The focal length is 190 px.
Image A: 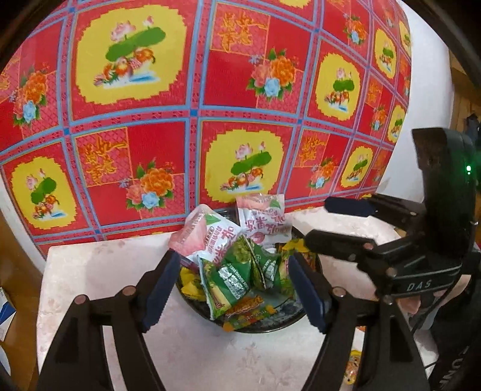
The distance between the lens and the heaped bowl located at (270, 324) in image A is 0.14 m.
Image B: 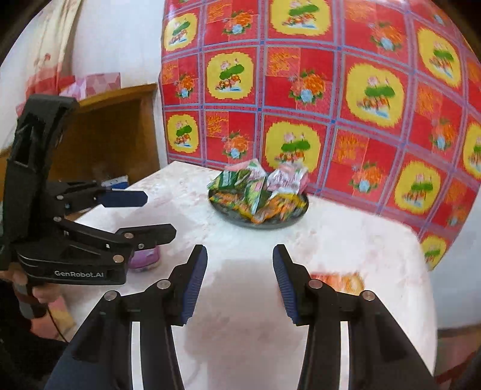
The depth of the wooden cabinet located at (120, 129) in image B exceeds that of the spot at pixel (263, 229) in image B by 0.22 m.
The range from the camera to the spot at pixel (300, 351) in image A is 0.13 m.
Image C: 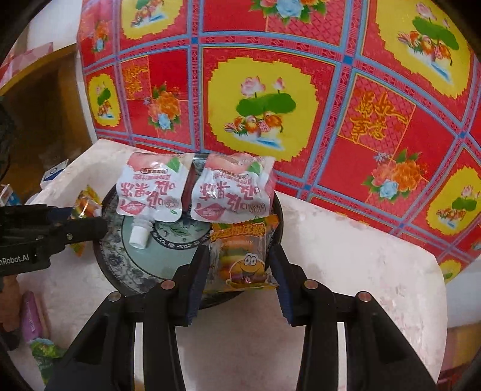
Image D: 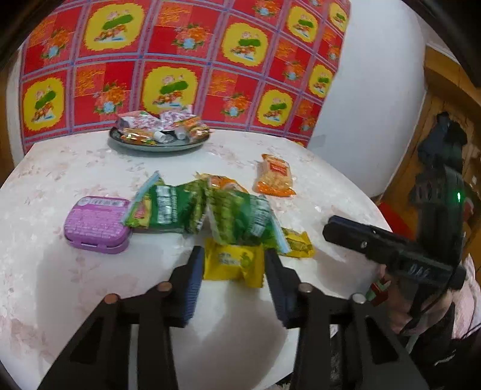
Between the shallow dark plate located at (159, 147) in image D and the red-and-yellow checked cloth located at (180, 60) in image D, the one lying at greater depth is the red-and-yellow checked cloth.
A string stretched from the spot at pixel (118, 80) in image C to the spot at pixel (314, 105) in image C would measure 0.28 m.
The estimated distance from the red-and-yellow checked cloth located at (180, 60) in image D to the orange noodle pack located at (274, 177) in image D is 0.31 m.
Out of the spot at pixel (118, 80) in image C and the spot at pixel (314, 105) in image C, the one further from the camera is the spot at pixel (118, 80) in image C.
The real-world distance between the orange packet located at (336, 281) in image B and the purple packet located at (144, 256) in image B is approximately 0.22 m.
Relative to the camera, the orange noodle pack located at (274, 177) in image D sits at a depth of 0.23 m.
